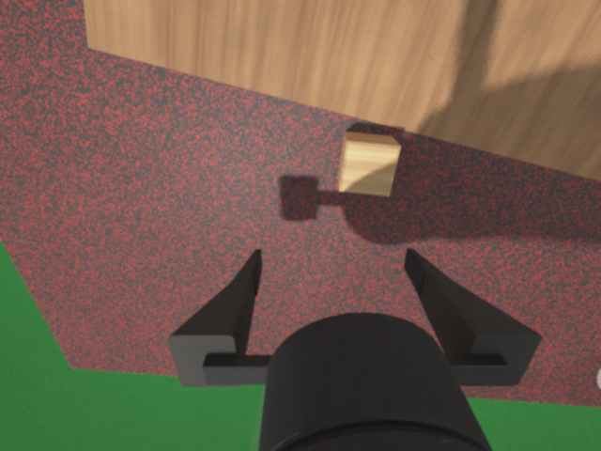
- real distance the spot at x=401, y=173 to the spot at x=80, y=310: 31.6 cm
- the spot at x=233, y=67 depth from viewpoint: 17.9 cm
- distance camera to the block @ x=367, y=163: 16.9 cm
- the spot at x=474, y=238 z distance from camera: 21.7 cm
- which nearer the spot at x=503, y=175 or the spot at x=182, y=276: The spot at x=503, y=175
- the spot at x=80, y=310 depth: 28.9 cm
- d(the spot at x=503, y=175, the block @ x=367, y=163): 9.8 cm
